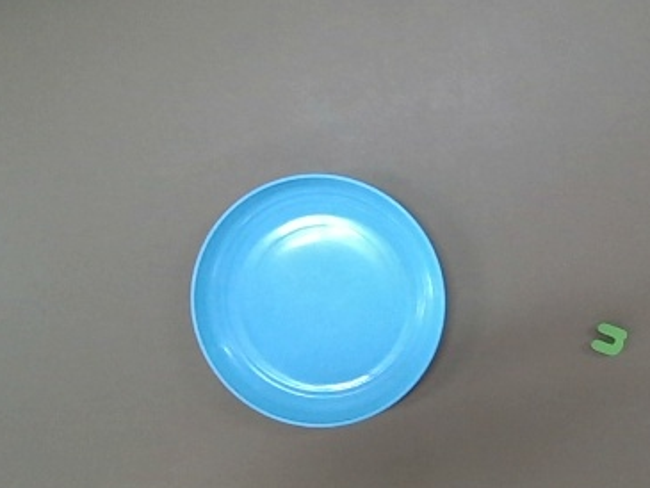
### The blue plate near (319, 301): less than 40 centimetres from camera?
Nope.

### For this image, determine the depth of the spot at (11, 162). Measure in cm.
59.9 centimetres.

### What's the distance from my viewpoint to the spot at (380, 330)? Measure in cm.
54.8 centimetres.

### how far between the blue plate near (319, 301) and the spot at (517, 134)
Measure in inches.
8.1 inches.

